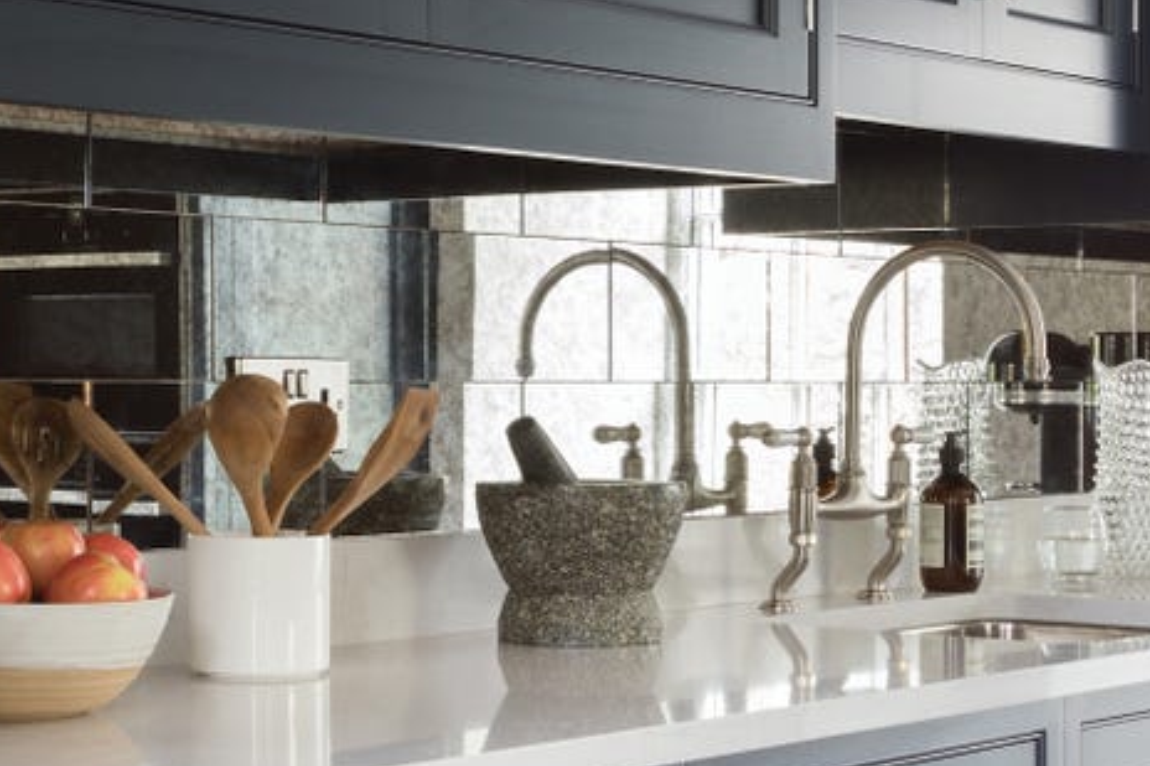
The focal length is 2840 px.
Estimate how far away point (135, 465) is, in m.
2.449
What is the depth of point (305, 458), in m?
2.531
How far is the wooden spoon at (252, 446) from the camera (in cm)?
246.5
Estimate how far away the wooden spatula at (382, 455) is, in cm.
263.7
